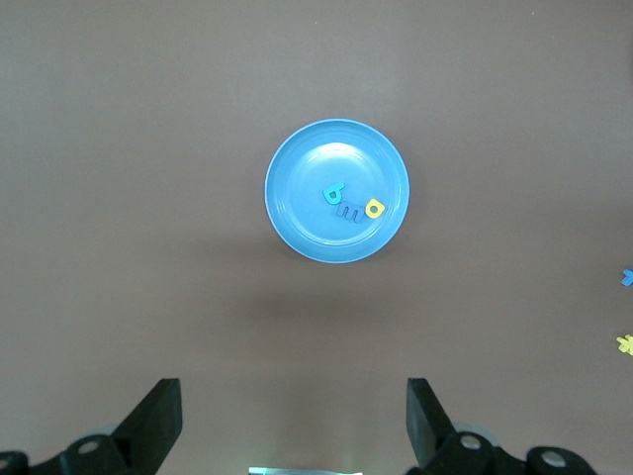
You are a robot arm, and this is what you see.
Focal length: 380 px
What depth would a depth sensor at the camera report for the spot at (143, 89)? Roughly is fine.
About 52 cm.
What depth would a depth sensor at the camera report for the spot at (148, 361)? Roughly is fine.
About 60 cm.
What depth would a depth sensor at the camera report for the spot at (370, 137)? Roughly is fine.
About 52 cm.
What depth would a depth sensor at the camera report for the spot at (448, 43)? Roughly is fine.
About 50 cm.
